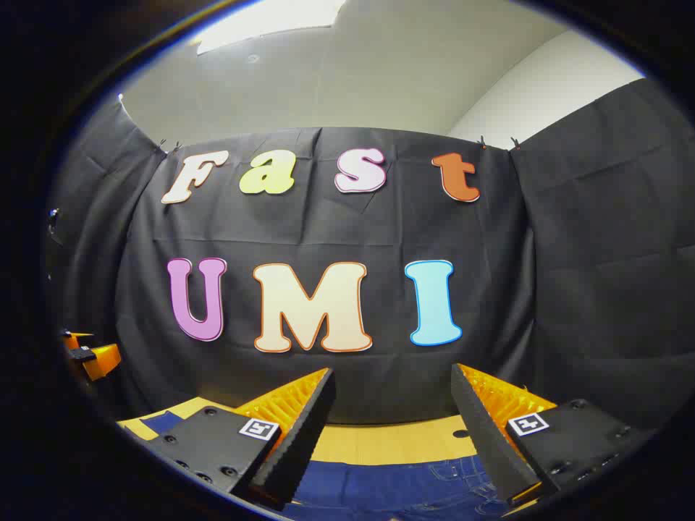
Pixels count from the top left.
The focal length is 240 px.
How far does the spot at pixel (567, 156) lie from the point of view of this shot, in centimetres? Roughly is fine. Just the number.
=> 50
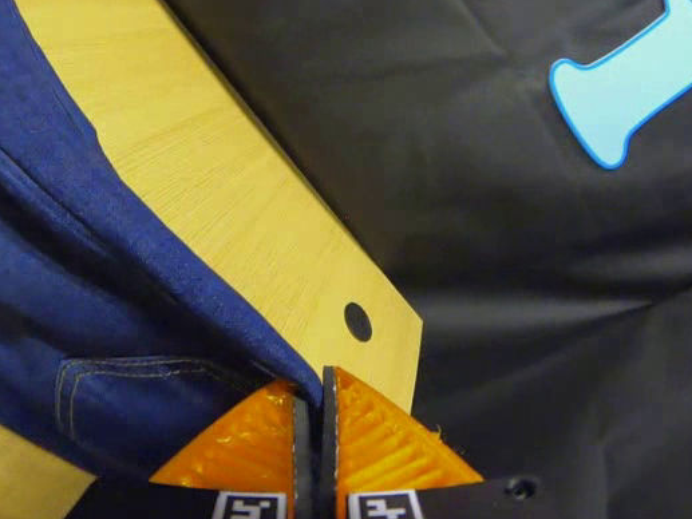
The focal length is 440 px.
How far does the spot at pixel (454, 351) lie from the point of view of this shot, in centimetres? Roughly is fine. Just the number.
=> 70
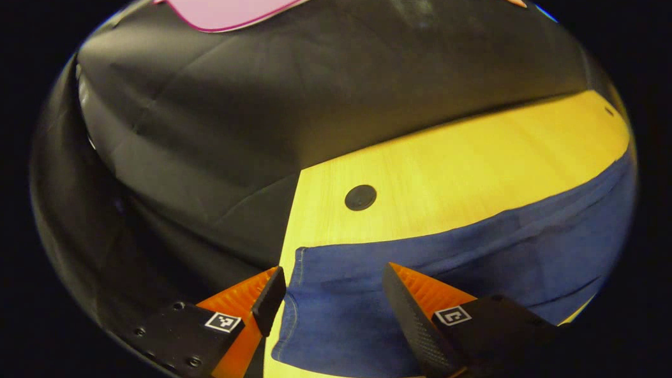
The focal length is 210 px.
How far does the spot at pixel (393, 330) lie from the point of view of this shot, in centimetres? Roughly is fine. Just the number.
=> 13
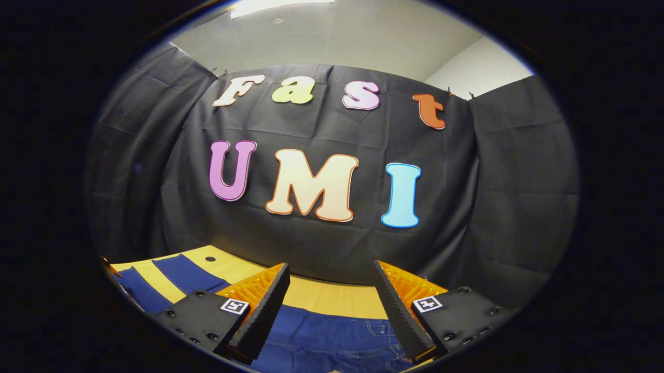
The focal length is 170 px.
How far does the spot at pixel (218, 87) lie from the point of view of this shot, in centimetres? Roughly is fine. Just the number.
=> 64
